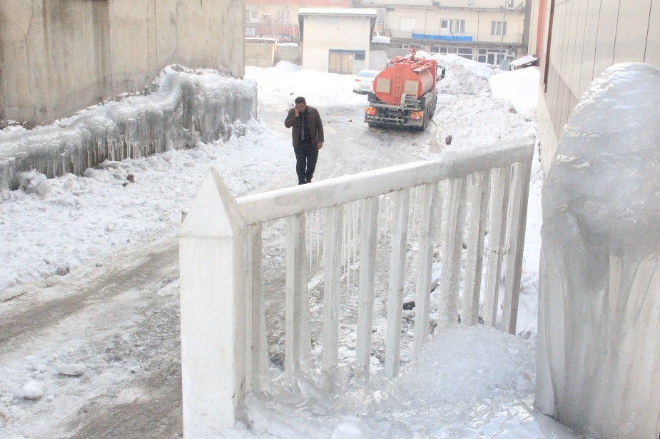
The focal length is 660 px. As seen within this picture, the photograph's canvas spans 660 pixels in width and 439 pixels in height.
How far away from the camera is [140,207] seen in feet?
34.7

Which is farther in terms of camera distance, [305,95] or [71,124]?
[305,95]

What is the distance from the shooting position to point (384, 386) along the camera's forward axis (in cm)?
327

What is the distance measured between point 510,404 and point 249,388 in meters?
1.32

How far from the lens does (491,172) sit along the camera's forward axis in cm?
397

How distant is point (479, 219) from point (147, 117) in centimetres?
1077

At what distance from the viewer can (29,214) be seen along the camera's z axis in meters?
9.48

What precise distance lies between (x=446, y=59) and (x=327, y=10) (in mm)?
11661

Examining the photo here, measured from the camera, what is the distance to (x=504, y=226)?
4.07m

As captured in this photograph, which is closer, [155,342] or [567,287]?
[567,287]

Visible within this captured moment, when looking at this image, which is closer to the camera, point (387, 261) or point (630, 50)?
point (630, 50)

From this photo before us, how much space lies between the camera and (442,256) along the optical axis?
367 cm

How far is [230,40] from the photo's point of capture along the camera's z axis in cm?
1765

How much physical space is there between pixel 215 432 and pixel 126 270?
5837 mm

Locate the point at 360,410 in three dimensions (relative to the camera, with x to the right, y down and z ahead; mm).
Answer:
(141, 877, 2992)

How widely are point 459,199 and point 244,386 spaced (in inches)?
64.5

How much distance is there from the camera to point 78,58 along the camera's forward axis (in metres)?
11.7

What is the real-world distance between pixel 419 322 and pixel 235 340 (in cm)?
129

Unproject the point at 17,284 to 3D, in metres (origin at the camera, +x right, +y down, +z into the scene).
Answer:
(-3.52, 0.74, 7.40)

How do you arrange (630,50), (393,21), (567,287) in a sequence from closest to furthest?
(567,287) → (630,50) → (393,21)

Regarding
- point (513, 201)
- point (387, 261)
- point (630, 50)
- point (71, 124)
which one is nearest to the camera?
point (513, 201)

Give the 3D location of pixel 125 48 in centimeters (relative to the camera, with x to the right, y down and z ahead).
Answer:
(-406, -340, 1309)

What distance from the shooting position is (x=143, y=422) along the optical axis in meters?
4.78
